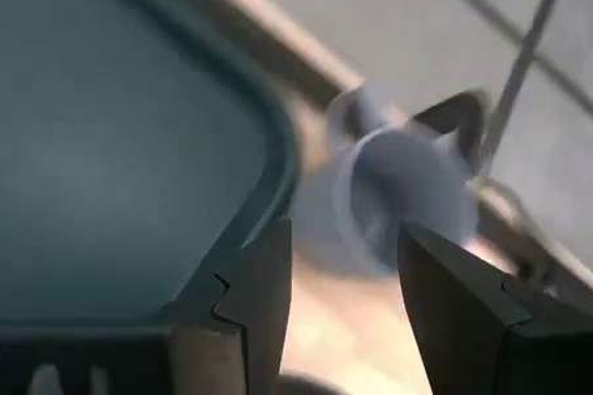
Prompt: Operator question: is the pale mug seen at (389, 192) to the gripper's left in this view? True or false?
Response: false

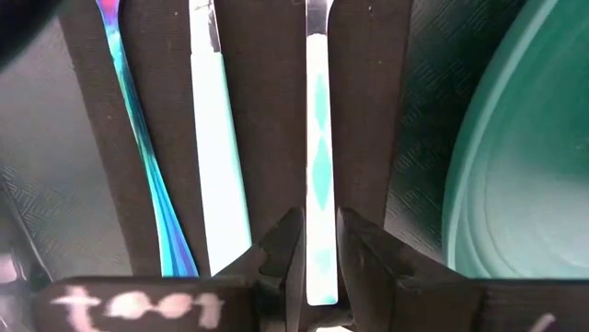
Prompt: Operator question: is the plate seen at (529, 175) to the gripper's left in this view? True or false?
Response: false

